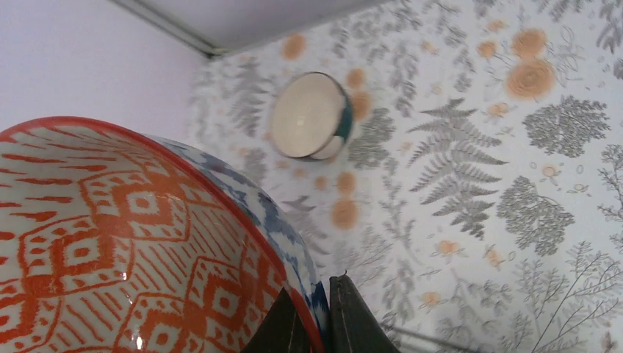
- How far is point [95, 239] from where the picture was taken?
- Around 11.6 centimeters.
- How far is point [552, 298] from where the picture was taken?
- Around 28.2 centimeters.
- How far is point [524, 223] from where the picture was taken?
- Around 30.3 centimeters.
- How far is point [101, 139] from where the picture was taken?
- Around 8.8 centimeters.
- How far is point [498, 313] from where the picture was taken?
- Around 30.3 centimeters.
